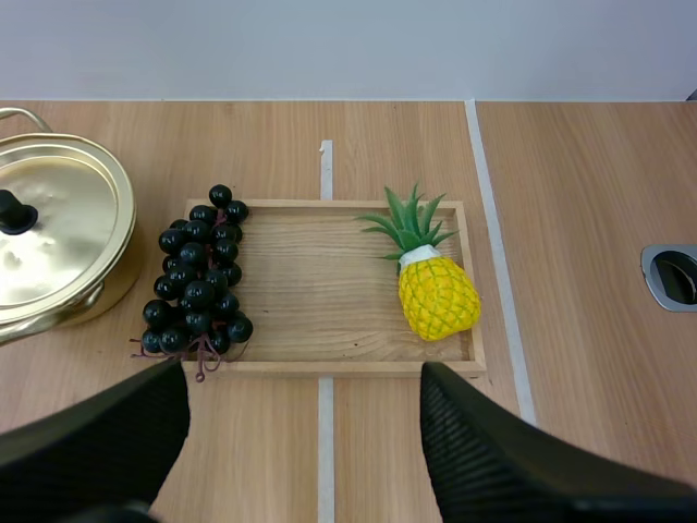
**Depth estimate for pixel column 398, row 385, please.
1) 27 in
2) 14 in
3) 19 in
4) 39 in**
2) 14 in

**How far does pixel column 117, row 234 sit from pixel column 291, row 470?
1) 9 in
2) 15 in
3) 5 in**
1) 9 in

**Work out whether pixel column 252, row 401 or pixel column 265, row 144 is the more distant one.
1) pixel column 265, row 144
2) pixel column 252, row 401**
1) pixel column 265, row 144

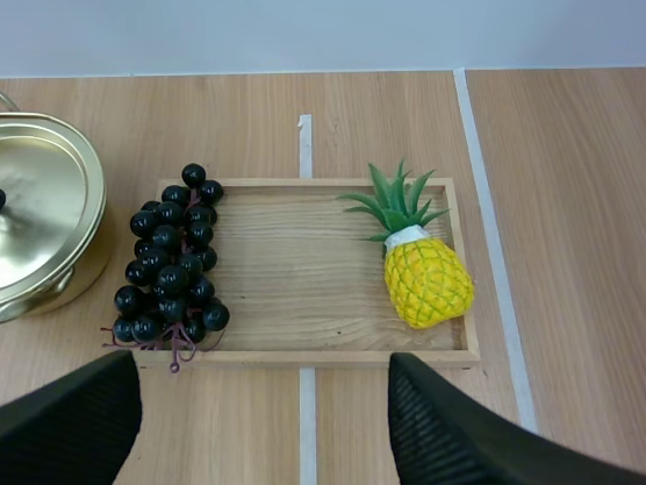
**Depth estimate for pixel column 292, row 125, please.
1) 58 in
2) 10 in
3) 18 in
4) 32 in**
3) 18 in

**How far does pixel column 292, row 125 sit from pixel column 349, row 30?
1) 1 in
2) 4 in
3) 8 in
4) 2 in**
2) 4 in

**Work out whether pixel column 243, row 357 or pixel column 467, row 42 is the more distant one.
1) pixel column 243, row 357
2) pixel column 467, row 42**
2) pixel column 467, row 42

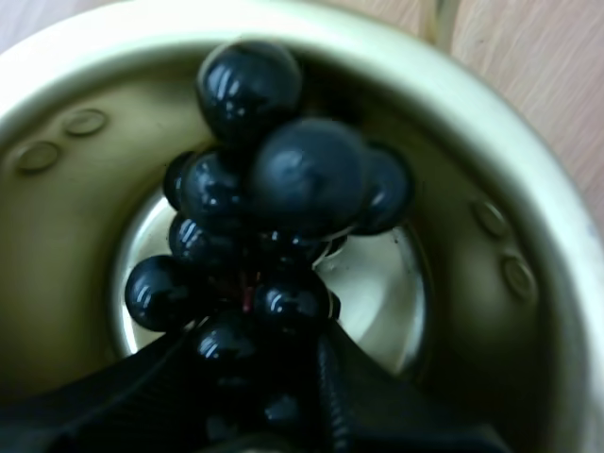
**Depth estimate for pixel column 507, row 293, please.
1) 7 in
2) 1 in
3) 2 in
4) 3 in**
4) 3 in

**How far does pixel column 481, row 216 sit from pixel column 525, row 41?
1) 6 in
2) 4 in**
2) 4 in

**Work out whether pixel column 560, row 44 or pixel column 481, row 216 is the more distant one.
1) pixel column 481, row 216
2) pixel column 560, row 44**
2) pixel column 560, row 44

